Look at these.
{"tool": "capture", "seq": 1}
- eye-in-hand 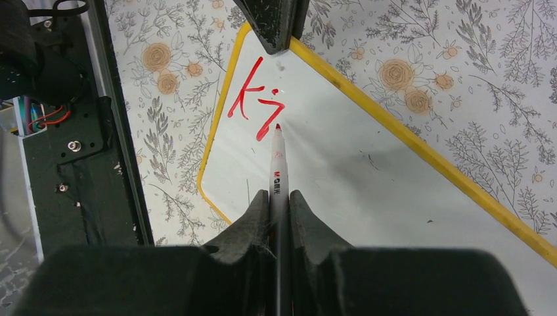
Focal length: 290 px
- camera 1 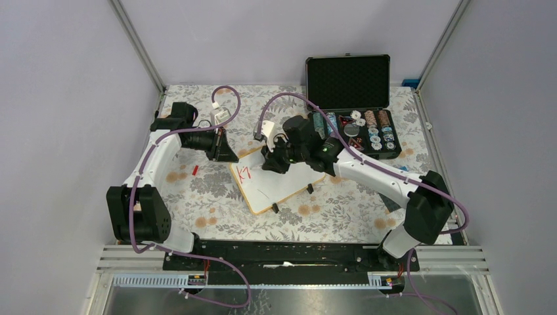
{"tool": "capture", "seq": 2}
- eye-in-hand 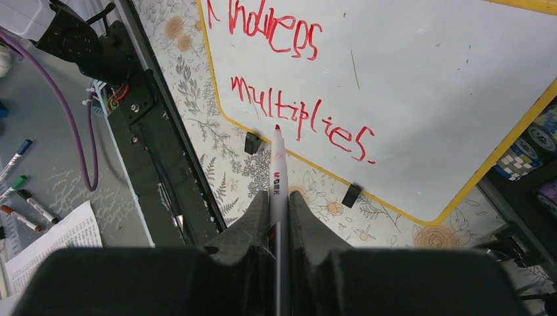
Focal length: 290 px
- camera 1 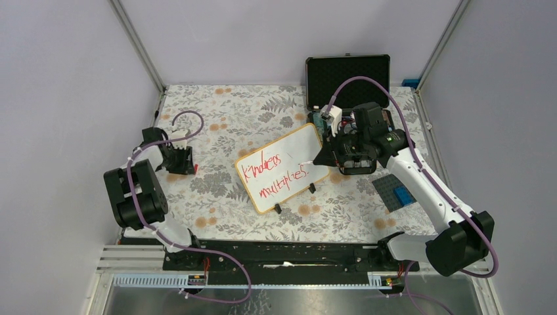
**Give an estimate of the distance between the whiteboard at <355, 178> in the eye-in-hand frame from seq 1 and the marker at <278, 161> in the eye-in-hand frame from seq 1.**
5.9 cm

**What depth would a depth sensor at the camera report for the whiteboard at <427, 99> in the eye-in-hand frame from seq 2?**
20.8 cm

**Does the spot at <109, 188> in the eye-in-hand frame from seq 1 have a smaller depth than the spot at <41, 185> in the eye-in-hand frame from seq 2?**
yes

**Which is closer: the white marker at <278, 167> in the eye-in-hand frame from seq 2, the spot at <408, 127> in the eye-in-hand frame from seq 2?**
the white marker at <278, 167> in the eye-in-hand frame from seq 2

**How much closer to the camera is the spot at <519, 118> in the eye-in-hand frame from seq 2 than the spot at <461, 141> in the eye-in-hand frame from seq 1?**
14.3 cm

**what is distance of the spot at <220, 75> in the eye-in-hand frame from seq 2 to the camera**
34.2 cm

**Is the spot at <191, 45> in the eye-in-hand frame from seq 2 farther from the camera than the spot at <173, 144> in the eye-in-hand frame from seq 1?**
yes

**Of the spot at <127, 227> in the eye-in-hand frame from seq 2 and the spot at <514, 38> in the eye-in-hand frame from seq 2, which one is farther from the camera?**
the spot at <127, 227> in the eye-in-hand frame from seq 2

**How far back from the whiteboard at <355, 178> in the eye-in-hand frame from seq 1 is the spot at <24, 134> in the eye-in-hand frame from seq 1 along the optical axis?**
18.6 cm

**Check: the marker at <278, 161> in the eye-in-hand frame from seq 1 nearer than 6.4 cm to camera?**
no

